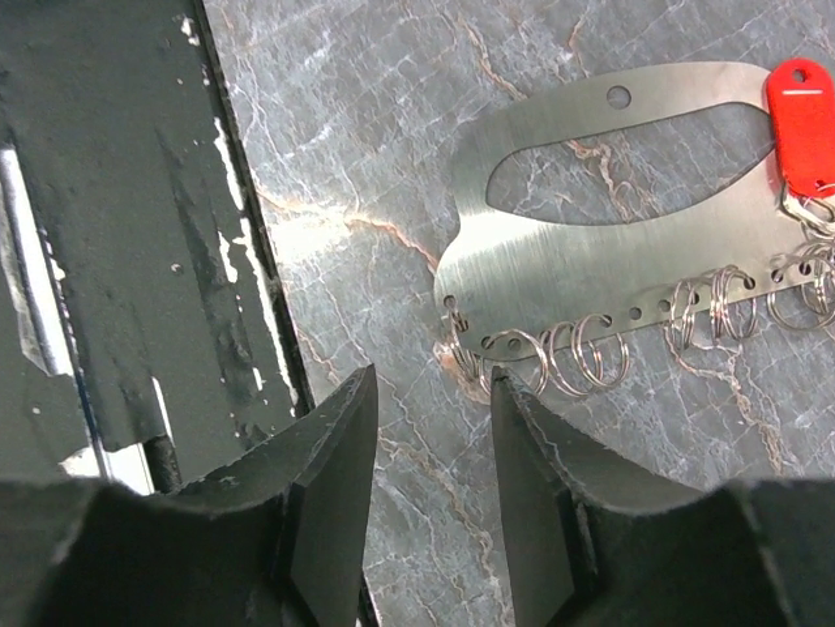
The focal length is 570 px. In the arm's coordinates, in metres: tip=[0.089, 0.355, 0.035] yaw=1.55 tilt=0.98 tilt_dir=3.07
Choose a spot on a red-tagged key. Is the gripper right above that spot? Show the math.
Red-tagged key: at (813, 153)
Going straight down, the gripper lands at: (427, 376)
Gap right in the image ≈ 0.125 m
Gap up in the image ≈ 0.072 m
Image right, in the arm's axes = (cos(yaw), sin(yaw)) = (cos(1.55), sin(1.55)) = (0.021, 1.000)
Image up, in the arm's axes = (-sin(yaw), cos(yaw)) = (-1.000, 0.021)
Move = gap right × image right + gap up × image up = 0.125 × (0.021, 1.000) + 0.072 × (-1.000, 0.021) = (-0.069, 0.127) m
New position = tip + move = (0.089, 0.355) + (-0.069, 0.127) = (0.020, 0.482) m
Length of the move = √((-0.069)² + 0.127²) = 0.145 m
Lined up (within 0.02 m)? 0.145 ≥ 0.02, so no
